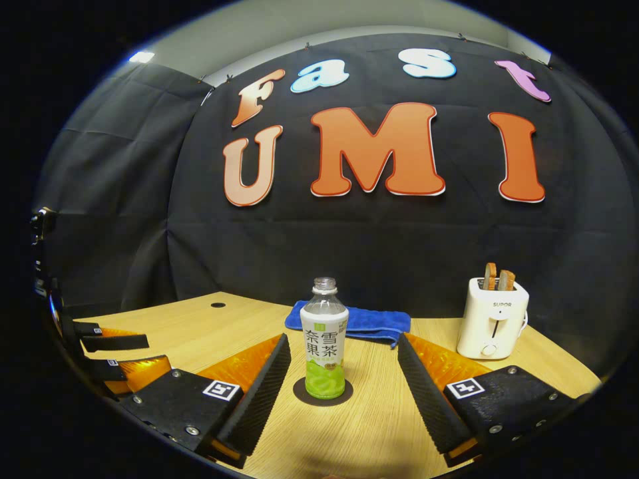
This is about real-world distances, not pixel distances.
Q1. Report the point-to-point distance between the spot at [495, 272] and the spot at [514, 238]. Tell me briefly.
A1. About 163 mm apart.

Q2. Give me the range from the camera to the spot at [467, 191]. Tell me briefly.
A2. I'd estimate 410 mm.

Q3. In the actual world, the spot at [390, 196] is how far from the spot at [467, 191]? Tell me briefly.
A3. Just about 198 mm.

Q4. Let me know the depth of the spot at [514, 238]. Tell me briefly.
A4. Around 357 mm.

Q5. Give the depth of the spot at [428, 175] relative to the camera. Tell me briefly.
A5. Maybe 447 mm.

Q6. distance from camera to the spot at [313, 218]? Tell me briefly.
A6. Close to 594 mm.

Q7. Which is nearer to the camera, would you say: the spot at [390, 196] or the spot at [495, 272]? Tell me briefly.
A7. The spot at [495, 272] is closer.

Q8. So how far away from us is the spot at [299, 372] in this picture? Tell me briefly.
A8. It's 296 mm away.

